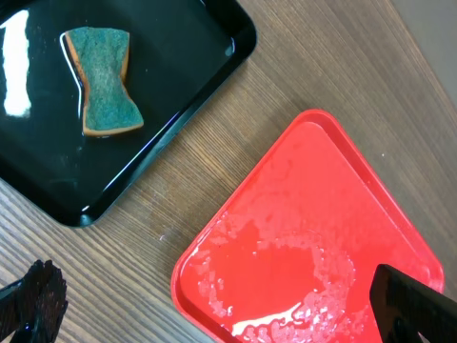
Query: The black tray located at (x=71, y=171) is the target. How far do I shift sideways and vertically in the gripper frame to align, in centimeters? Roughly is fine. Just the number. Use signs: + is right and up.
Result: -14, -5
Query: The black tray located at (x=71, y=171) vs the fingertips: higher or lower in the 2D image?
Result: higher
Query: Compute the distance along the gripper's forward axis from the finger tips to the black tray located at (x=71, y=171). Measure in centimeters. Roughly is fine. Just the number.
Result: 19
